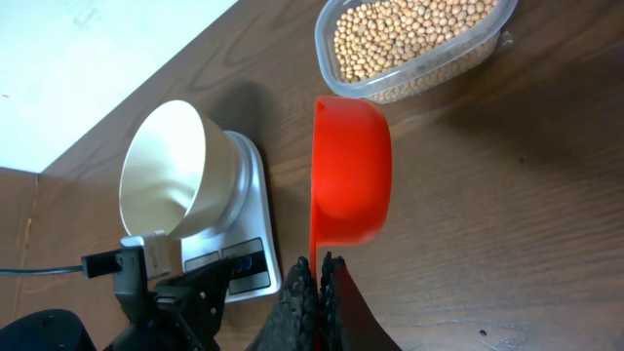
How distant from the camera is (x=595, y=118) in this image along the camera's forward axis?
0.23 m

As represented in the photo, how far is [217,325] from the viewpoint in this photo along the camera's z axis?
32.3 cm

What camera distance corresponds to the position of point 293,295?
78mm

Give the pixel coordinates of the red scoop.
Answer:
(351, 166)

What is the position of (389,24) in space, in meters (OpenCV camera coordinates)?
(0.073, -0.136, 0.287)

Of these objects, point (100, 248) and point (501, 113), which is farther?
point (100, 248)

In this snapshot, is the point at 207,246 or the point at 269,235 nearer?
the point at 269,235

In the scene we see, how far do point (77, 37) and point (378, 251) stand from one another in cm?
60.1

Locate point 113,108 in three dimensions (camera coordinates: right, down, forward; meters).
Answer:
(-0.444, -0.148, 0.712)

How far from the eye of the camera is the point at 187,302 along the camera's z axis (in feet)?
0.92

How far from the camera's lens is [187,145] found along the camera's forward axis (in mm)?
415

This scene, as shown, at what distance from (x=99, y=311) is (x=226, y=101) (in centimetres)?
44.3

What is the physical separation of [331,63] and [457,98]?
120 mm

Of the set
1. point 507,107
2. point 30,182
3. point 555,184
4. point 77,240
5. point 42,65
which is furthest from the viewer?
point 30,182

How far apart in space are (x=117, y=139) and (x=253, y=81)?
395mm

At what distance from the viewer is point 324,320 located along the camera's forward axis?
68 millimetres

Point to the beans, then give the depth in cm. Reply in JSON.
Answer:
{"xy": [409, 34], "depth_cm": 27.0}

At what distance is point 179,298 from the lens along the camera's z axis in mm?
283

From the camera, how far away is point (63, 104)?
2.217 ft
